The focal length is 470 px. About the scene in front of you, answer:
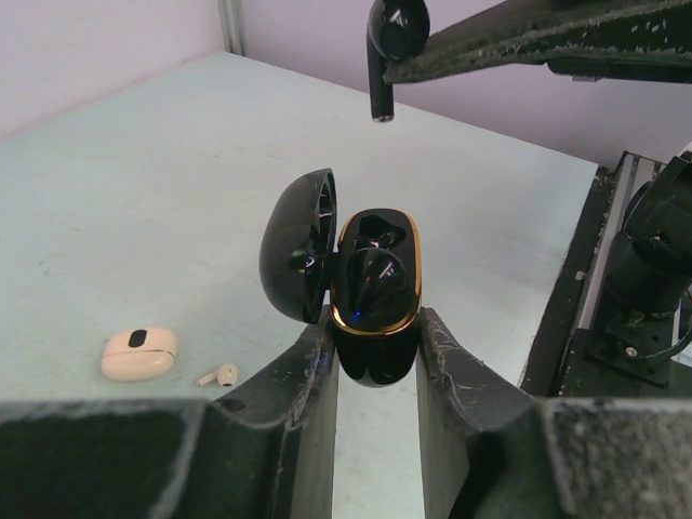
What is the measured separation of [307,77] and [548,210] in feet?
1.57

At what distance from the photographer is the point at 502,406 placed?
72 mm

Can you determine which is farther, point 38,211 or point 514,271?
point 38,211

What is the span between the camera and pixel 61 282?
461 mm

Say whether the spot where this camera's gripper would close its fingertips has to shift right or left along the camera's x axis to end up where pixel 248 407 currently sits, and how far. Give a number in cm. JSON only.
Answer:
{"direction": "left", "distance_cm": 2.7}

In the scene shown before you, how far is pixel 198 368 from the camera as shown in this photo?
39.3 cm

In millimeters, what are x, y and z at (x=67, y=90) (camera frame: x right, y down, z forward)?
(-397, -243, 702)

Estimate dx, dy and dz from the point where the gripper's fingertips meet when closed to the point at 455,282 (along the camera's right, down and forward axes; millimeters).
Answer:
(100, 6, 314)

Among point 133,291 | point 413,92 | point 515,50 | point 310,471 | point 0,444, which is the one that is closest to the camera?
point 0,444

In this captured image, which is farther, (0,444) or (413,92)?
(413,92)

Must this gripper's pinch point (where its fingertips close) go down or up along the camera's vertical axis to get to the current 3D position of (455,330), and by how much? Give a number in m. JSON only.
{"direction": "down", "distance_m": 0.047}

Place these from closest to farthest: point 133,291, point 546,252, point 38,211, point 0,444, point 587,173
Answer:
point 0,444 → point 133,291 → point 546,252 → point 38,211 → point 587,173

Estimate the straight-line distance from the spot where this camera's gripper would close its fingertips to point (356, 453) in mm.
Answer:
227

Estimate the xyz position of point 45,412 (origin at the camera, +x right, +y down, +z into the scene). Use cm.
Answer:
(-2.2, 1.1, 3.6)

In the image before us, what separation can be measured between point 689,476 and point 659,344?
1.470 feet

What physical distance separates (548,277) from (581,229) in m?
0.11

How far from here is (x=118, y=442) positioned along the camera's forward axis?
3.4 cm

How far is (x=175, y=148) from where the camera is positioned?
2.083 ft

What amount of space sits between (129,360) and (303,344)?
0.31 metres

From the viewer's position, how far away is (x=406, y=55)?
10.7cm

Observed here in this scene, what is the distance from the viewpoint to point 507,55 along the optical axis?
10.4 centimetres

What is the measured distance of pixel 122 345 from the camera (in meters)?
0.38

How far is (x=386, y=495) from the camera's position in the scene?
12.48 inches

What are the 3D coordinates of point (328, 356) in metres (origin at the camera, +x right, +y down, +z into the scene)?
(-0.004, 0.022, 0.106)

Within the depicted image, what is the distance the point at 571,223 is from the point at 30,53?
726mm

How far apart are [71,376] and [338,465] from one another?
22.5 cm

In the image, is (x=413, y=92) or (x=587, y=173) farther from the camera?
(x=413, y=92)
